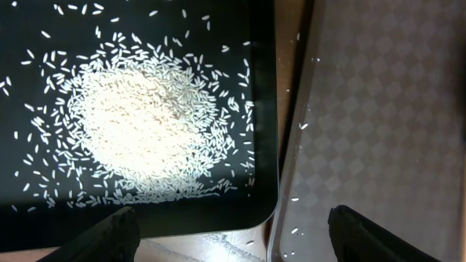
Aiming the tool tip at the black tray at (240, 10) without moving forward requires 7 mm right and 69 mm up.
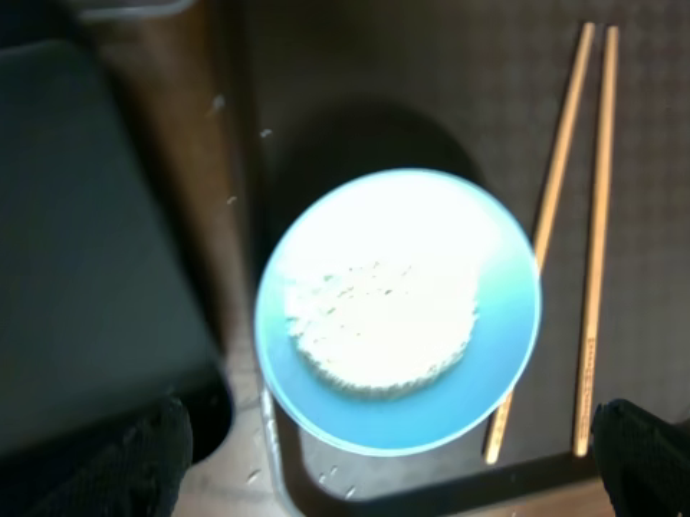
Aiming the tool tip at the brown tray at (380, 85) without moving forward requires 5 mm left and 49 mm up.
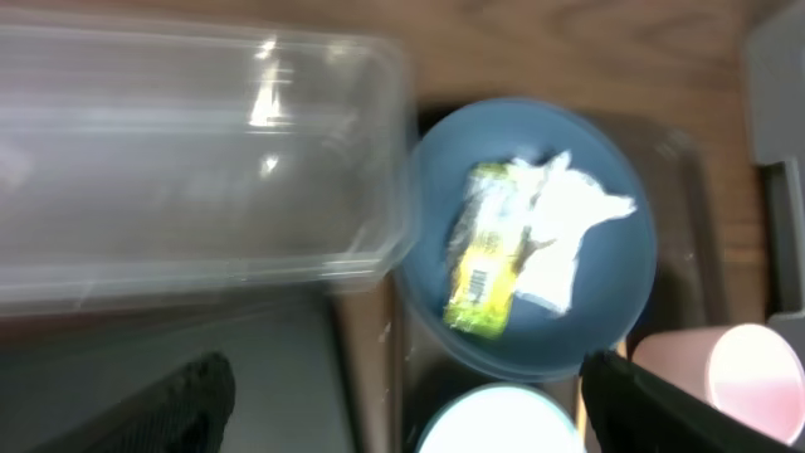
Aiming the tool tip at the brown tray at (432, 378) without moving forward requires 20 mm right and 161 mm down.
